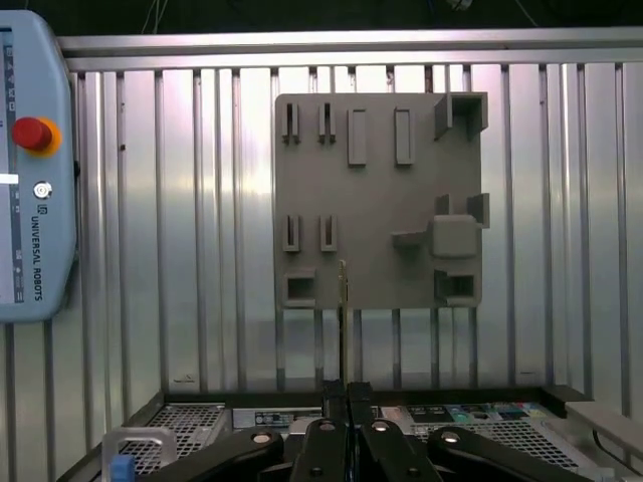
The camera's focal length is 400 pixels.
What's the grey plastic holder plate at pixel (378, 170)'s width in centimeters?
Answer: That'd be about 20.3cm.
